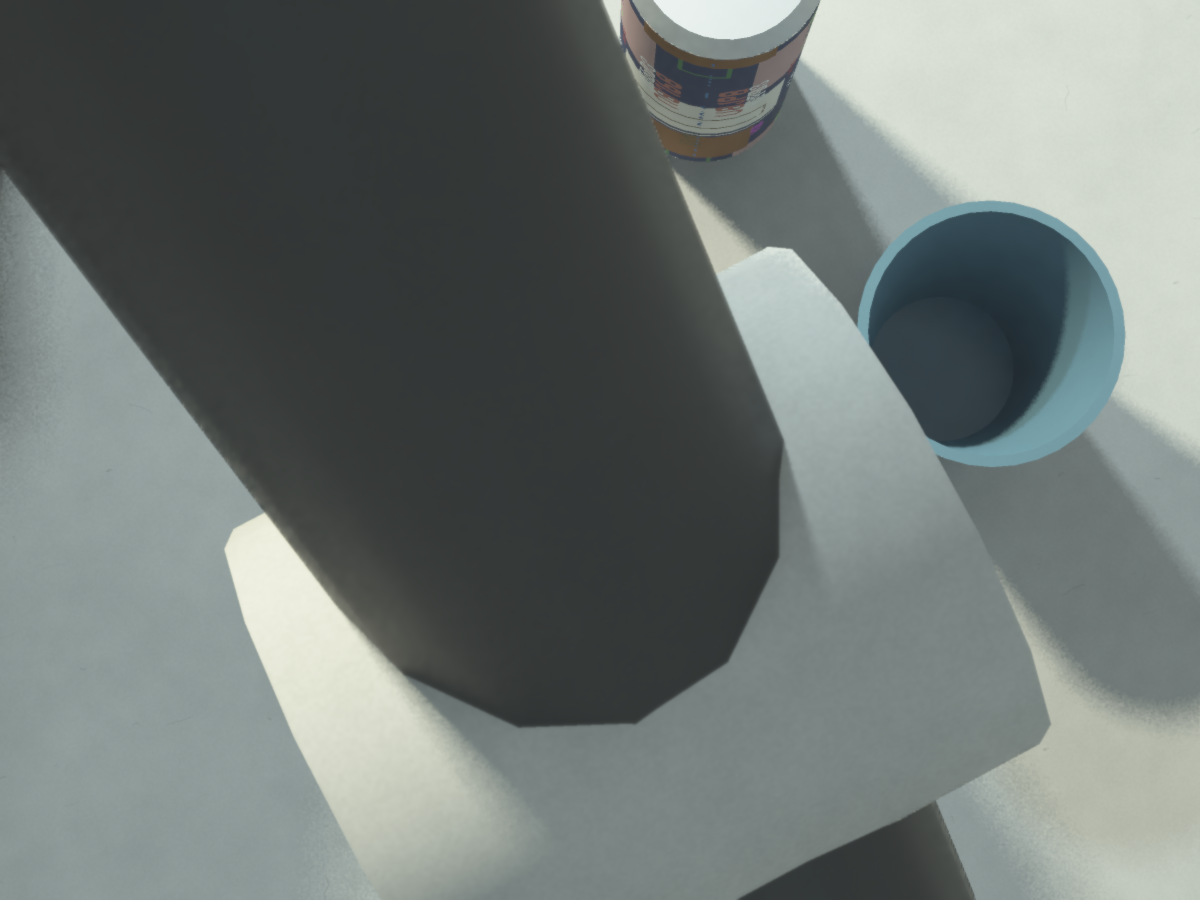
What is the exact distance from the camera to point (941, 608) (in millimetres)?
258

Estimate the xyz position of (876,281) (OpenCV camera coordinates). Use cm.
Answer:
(7.5, -4.6, 58.9)

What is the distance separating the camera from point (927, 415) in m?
0.672

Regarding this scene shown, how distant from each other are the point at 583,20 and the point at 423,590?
6.5 cm

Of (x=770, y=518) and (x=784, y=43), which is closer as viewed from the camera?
(x=770, y=518)

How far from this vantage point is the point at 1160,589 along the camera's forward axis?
0.672 meters

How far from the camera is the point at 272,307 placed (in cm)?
19.4

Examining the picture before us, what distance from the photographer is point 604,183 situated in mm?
205

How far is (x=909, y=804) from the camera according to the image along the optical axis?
0.278m

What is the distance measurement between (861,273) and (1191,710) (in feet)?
0.557

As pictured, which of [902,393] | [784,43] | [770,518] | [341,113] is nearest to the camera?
[341,113]

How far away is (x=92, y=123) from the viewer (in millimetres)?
176

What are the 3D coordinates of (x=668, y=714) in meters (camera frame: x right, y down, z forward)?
(0.008, 0.031, 0.255)

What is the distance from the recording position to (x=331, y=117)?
0.179 m

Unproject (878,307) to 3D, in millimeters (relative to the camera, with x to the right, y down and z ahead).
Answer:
(81, -41, 628)

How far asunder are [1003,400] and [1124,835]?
0.139m

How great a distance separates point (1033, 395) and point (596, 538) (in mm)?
438

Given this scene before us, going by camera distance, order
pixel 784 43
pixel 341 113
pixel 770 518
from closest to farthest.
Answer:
pixel 341 113 < pixel 770 518 < pixel 784 43

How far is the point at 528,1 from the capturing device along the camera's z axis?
0.187m

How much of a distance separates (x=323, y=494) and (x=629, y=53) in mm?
404

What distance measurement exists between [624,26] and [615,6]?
0.096 m
